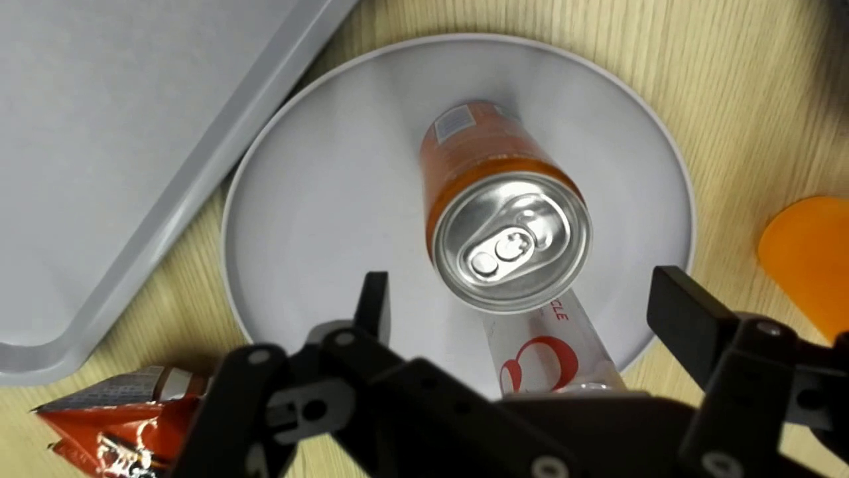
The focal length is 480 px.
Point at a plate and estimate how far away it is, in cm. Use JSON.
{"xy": [318, 219], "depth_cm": 26.9}
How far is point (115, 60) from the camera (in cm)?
22.5
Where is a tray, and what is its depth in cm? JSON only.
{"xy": [119, 145], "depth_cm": 24.5}
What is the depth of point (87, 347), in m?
0.290
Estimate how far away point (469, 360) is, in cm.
32.4
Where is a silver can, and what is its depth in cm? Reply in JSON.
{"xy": [543, 348], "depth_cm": 22.7}
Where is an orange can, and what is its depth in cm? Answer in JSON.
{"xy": [497, 196], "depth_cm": 15.5}
